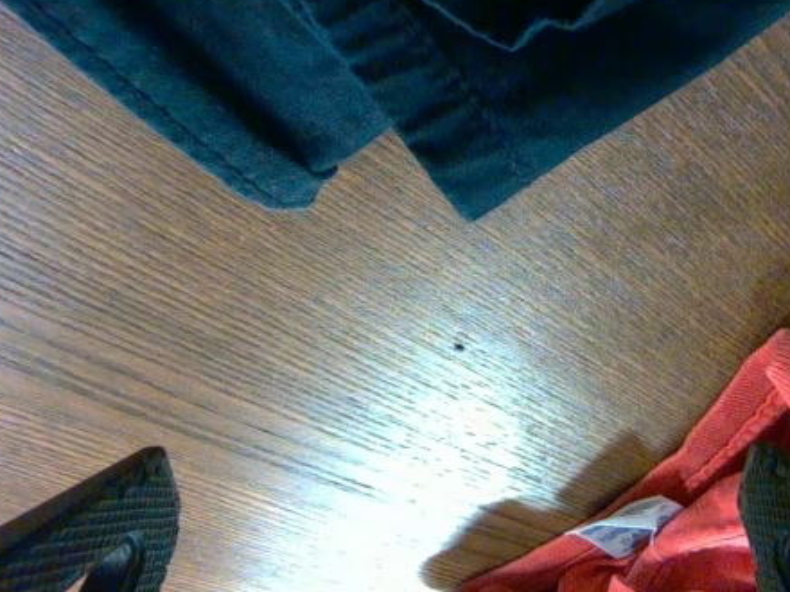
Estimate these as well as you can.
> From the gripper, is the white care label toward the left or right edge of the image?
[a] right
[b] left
a
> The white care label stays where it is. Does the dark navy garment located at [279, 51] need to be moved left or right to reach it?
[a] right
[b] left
a
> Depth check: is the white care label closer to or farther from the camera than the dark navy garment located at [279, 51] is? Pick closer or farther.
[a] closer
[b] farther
b
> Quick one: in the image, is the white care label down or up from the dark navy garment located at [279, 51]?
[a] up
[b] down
b
